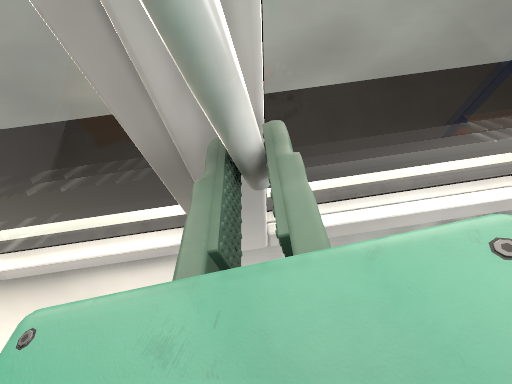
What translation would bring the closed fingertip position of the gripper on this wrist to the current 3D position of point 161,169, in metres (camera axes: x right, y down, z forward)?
(-0.082, 0.014, 0.080)

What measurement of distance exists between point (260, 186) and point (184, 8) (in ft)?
0.287

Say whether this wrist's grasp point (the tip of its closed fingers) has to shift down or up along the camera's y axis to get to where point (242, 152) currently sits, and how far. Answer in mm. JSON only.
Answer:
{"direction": "down", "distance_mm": 18}

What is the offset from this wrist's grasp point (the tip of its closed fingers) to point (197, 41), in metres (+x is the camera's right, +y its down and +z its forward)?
(-0.011, -0.002, -0.083)

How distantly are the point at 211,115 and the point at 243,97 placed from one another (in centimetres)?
1.2

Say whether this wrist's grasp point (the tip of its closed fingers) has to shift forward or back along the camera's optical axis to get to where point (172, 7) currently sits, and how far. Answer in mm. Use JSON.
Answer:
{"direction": "back", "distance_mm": 90}

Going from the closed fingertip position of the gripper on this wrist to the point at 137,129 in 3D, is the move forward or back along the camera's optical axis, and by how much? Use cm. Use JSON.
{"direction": "forward", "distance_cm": 3.6}

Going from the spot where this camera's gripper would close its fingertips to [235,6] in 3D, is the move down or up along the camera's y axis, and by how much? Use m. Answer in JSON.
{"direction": "up", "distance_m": 0.040}

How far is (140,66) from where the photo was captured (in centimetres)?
11.5

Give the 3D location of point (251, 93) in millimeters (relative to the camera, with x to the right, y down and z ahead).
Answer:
(-2, -54, 136)

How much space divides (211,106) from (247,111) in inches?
0.54

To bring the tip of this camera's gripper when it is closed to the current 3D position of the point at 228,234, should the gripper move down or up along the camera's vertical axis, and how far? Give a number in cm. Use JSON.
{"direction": "down", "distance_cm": 4.9}

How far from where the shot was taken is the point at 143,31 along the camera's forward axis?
10.2cm

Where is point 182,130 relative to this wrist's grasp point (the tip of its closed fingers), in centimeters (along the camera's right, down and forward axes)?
(-4.2, -0.4, 1.1)

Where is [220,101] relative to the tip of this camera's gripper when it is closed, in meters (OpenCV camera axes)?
(-0.007, 0.007, -0.067)

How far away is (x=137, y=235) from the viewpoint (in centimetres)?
41.3

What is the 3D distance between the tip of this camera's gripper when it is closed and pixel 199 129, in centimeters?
3.4

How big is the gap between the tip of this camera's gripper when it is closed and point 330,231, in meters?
0.276

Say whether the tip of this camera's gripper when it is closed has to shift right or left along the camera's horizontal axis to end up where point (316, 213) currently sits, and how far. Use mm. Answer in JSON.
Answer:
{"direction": "right", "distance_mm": 21}

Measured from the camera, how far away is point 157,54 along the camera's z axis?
0.363 ft
